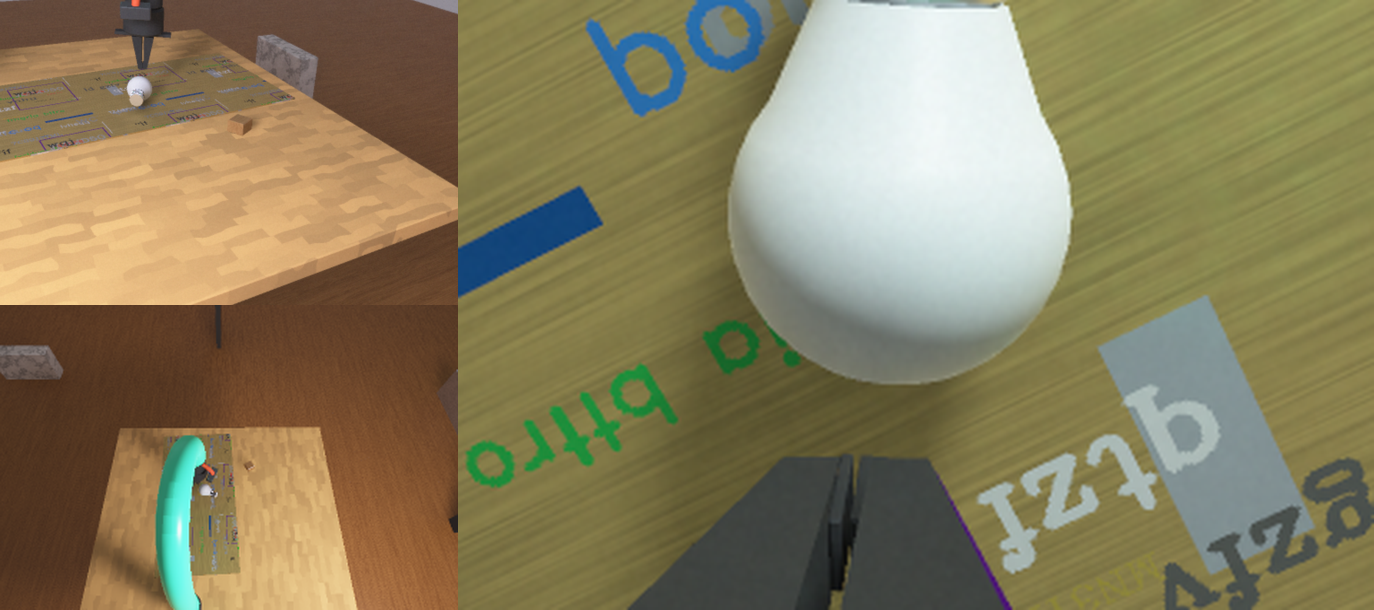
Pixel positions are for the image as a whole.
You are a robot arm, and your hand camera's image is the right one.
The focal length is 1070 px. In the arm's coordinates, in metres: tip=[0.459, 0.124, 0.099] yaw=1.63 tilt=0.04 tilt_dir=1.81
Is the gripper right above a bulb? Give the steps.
Bulb: at (905, 117)
Where the gripper would land: (871, 322)
Gap right in the image ≈ 0.005 m
Gap up in the image ≈ 0.042 m
Image right, in the arm's axes = (cos(yaw), sin(yaw)) = (cos(1.63), sin(1.63)) = (-0.059, 0.998)
Image up, in the arm's axes = (-sin(yaw), cos(yaw)) = (-0.998, -0.059)
Move = gap right × image right + gap up × image up = 0.005 × (-0.059, 0.998) + 0.042 × (-0.998, -0.059) = (-0.042, 0.003) m
New position = tip + move = (0.459, 0.124) + (-0.042, 0.003) = (0.417, 0.127) m
Distance to move = √((-0.042)² + 0.003²) = 0.042 m
Lined up (within 0.02 m)? 0.042 ≥ 0.02, so no
